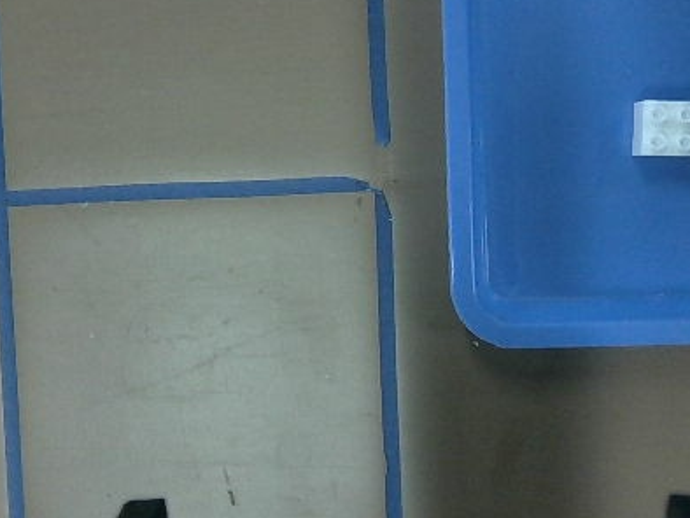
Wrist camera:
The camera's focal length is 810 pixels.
The distance between the lens and pixel (626, 308) is 484 millimeters.
The distance from the camera to pixel (261, 235) is 507 millimeters.
In this image, the depth of pixel (506, 401) is roughly 508 millimeters.
Pixel (44, 268) is at a depth of 518 millimeters.
Judging by eye, pixel (361, 95) is 494 millimeters from the camera.
In the real scene, pixel (626, 308) and pixel (44, 268) are separated by 360 millimeters, point to point.
From the lens, pixel (454, 352) is about 507 millimeters away.
The estimated distance from pixel (506, 401) to pixel (454, 352) is 45 millimeters.
